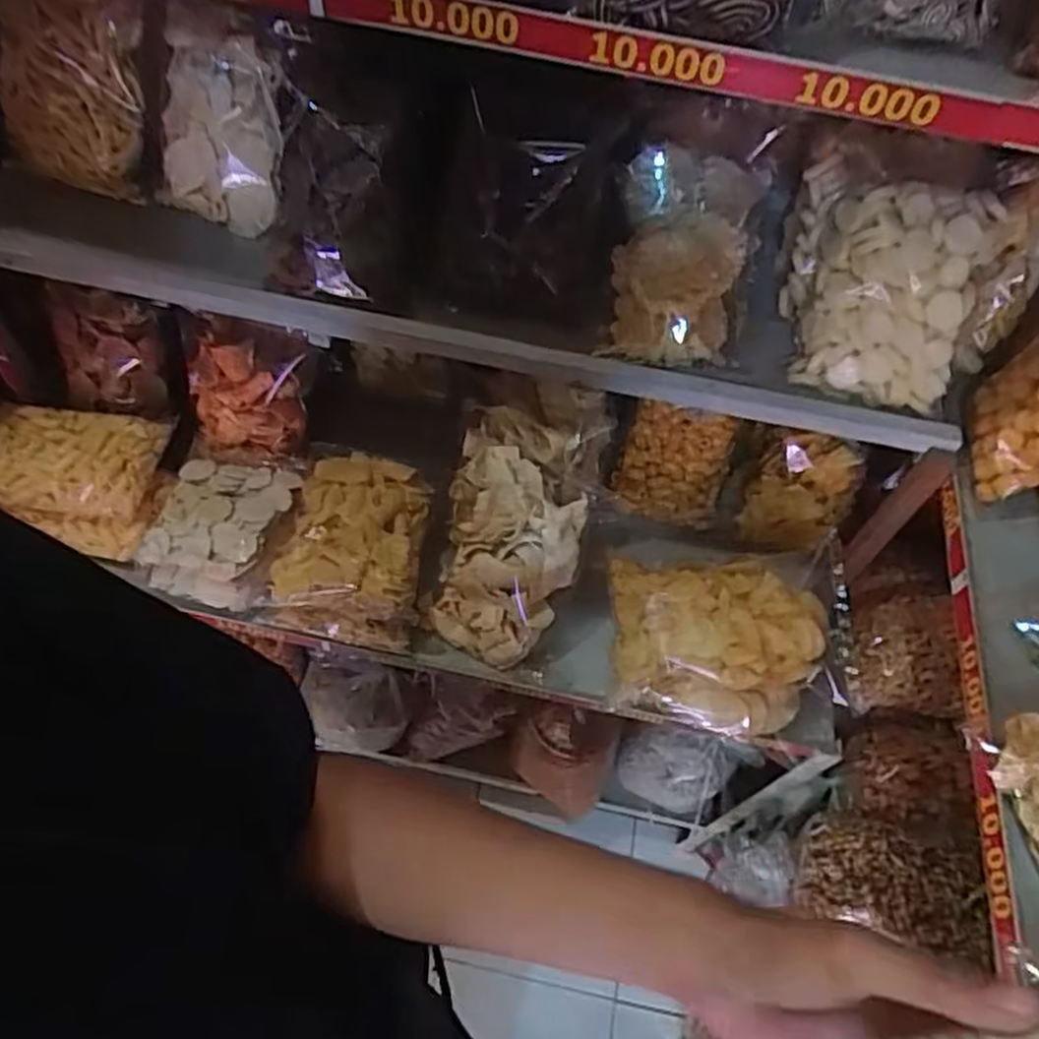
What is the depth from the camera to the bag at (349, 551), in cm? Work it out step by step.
Edge pixels: (370, 455), (332, 638)
Actual size across the line of sight ≈ 22.8 cm
Size in the image = sqrt((370 - 332)^2 + (638 - 455)^2) = 187 px
Focal length ≈ 770 px
Distance from the camera = focal length * actual size / size in the image = 770 * 22.8 / 187 = 93.9 cm
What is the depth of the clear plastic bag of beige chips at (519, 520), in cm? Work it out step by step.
Edge pixels: (547, 383), (483, 664)
Actual size across the line of sight ≈ 34.8 cm
Size in the image = sqrt((547 - 483)^2 + (664 - 383)^2) = 288 px
Distance from the camera = focal length * actual size / size in the image = 770 * 34.8 / 288 = 93.0 cm
